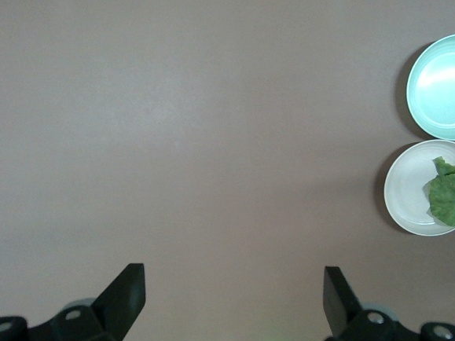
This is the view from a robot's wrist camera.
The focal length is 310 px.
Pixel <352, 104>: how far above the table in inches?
0.0 in
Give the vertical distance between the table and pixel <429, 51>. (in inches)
0.7 in
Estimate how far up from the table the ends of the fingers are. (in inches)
18.4 in
